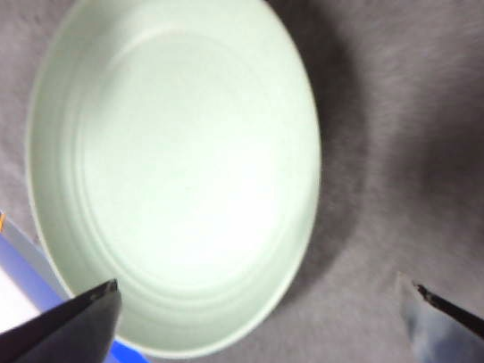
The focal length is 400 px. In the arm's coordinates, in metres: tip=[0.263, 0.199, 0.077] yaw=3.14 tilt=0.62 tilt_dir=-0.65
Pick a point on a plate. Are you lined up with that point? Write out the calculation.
Plate: at (166, 169)
Where the gripper would land, going straight down: (328, 266)
Error right in the image ≈ -0.095 m
Error up in the image ≈ 0.048 m
Image right, in the arm's axes = (cos(yaw), sin(yaw)) = (cos(3.14), sin(3.14)) = (-1.000, 0.002)
Image up, in the arm's axes = (-sin(yaw), cos(yaw)) = (-0.002, -1.000)
Move = error right × image right + error up × image up = -0.095 × (-1.000, 0.002) + 0.048 × (-0.002, -1.000) = (0.095, -0.048) m
Target = tip + move = (0.263, 0.199) + (0.095, -0.048) = (0.358, 0.151) m
Distance to move = √(0.095² + (-0.048)²) = 0.106 m
Lined up (within 0.02 m)? 0.106 ≥ 0.02, so no
